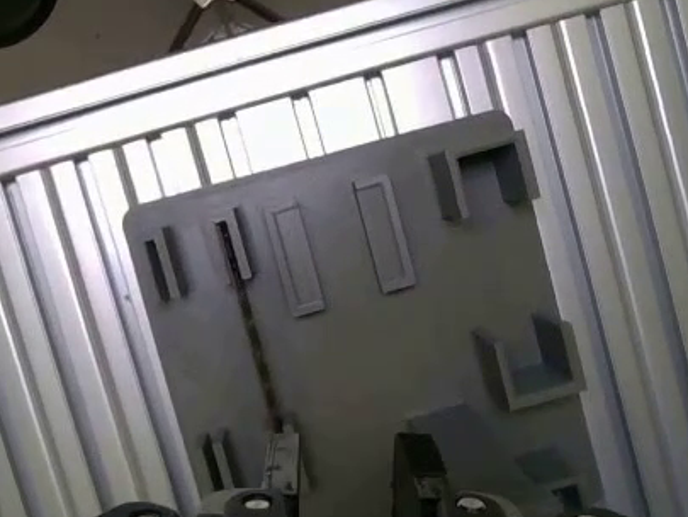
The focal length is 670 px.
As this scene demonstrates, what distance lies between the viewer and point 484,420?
0.36 meters

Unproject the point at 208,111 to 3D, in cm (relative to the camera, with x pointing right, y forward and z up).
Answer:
(-7.1, 34.3, 7.6)

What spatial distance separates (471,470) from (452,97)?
185 millimetres

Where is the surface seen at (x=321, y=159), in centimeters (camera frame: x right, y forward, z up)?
(-1.2, 34.3, 5.1)

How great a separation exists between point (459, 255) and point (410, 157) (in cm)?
5.7

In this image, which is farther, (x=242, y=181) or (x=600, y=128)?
(x=600, y=128)

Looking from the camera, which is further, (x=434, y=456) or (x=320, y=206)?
(x=320, y=206)

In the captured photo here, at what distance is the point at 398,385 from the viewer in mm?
354

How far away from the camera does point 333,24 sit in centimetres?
34.6

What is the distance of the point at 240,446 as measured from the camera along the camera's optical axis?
347 millimetres

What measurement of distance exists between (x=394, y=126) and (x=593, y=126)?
0.10 m

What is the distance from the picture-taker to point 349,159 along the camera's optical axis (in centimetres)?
34.3

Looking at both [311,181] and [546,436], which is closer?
[311,181]

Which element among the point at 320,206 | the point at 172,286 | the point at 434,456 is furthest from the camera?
the point at 320,206

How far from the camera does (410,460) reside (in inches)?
5.73

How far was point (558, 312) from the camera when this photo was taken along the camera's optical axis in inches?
14.18

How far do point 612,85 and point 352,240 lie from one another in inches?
6.36

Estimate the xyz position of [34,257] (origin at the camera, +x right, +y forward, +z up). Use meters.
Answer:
(-0.163, 0.342, 0.000)

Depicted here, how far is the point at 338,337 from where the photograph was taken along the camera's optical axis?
34.9 cm

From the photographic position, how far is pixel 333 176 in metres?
0.34

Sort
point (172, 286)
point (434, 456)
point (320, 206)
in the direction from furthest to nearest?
1. point (320, 206)
2. point (172, 286)
3. point (434, 456)

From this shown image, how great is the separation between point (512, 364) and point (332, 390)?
0.311 feet

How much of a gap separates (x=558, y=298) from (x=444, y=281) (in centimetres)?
6.3
